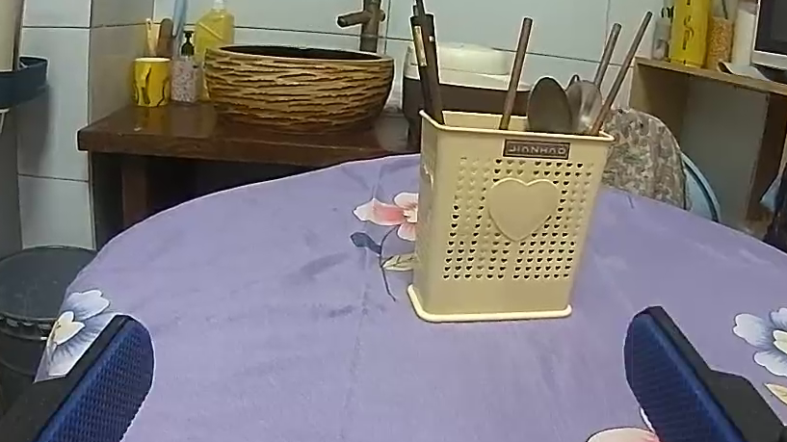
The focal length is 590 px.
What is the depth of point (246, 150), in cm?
100.1
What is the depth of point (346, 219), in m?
0.64
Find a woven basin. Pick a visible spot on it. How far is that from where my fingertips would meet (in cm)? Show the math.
Where the fingertips would meet: at (388, 302), depth ~ 13.1 cm
Woven basin: at (277, 86), depth ~ 102.4 cm
Ahead = object depth - fingertip depth = 102.4 - 13.1 = 89.3 cm
Right of the fingertips ~ -19.6 cm
Down from the fingertips ~ -14.3 cm
Distance = sqrt(ahead**2 + right**2 + down**2) = sqrt(89.3**2 + (-19.6)**2 + (-14.3)**2) = 92.5 cm
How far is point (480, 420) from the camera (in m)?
0.33
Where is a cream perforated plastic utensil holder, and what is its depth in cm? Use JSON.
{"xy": [508, 202], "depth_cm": 42.9}
